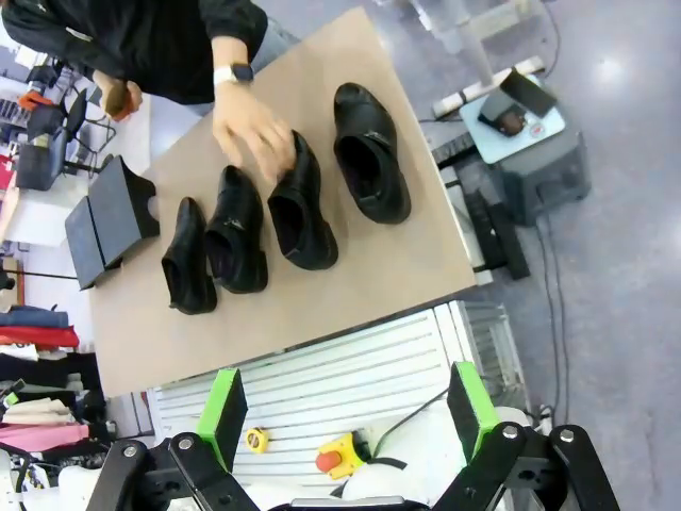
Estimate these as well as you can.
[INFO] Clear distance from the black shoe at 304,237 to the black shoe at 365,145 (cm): 6.9 centimetres
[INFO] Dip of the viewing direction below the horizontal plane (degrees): 59 degrees
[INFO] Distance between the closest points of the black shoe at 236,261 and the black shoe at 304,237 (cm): 8.2 centimetres
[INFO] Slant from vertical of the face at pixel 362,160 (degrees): 26 degrees
